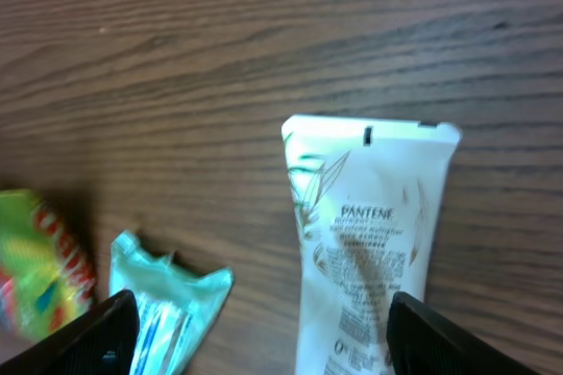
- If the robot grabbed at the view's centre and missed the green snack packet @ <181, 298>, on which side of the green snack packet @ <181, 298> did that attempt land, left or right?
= right
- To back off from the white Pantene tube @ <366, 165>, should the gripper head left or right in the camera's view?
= left
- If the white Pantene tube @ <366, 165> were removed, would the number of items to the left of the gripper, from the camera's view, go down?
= no
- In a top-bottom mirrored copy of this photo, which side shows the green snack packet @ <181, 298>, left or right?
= left
